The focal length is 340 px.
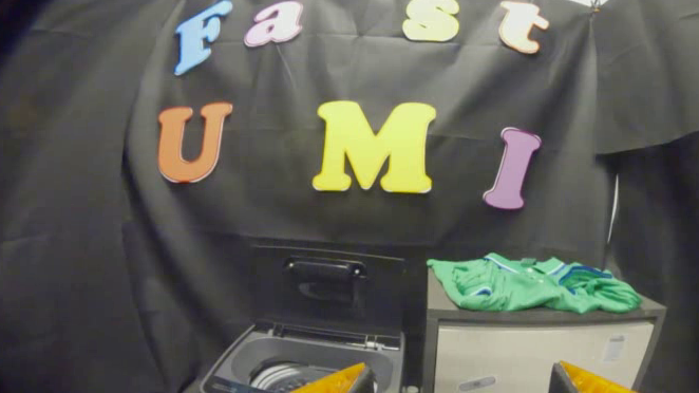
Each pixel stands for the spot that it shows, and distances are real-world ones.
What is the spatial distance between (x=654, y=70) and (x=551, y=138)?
0.431 metres

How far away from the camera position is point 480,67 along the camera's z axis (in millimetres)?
945

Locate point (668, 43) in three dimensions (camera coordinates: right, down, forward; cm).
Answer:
(74.2, -52.0, 49.6)

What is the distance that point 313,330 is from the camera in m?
0.746

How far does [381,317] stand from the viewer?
0.717 metres

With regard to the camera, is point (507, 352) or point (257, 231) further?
point (257, 231)

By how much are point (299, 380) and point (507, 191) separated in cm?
84.1

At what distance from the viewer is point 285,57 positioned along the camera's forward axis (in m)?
1.072

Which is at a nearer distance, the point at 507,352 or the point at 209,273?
the point at 507,352

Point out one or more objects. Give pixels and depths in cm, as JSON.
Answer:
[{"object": "open washing machine", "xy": [304, 373], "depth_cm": 67.7}]

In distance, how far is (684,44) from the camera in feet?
1.431

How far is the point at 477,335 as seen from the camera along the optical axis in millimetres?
398

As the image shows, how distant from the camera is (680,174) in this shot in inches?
21.51

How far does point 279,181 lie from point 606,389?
1.055 m

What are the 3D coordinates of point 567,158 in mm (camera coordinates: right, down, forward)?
(663, -156, 901)

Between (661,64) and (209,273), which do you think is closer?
(661,64)

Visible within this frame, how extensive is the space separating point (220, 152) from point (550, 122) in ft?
3.609

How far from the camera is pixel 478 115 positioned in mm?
955
